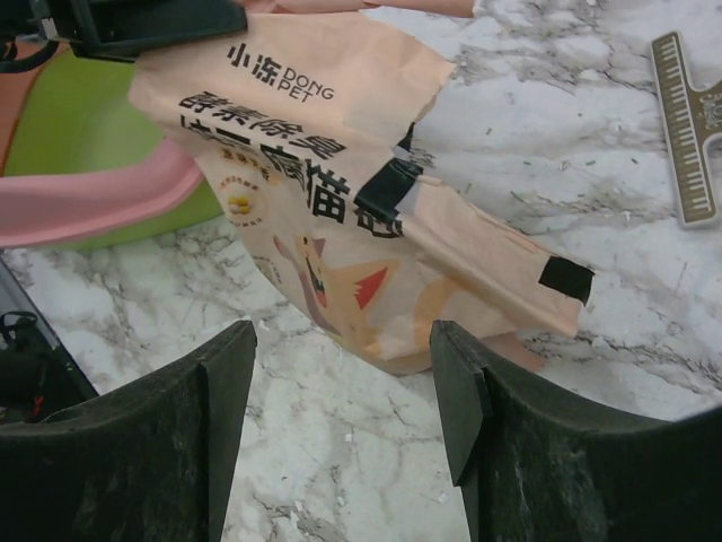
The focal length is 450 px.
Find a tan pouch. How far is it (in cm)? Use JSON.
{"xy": [291, 112], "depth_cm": 23.8}
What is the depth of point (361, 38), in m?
0.23
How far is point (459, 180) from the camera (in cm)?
36.7
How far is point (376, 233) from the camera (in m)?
0.21
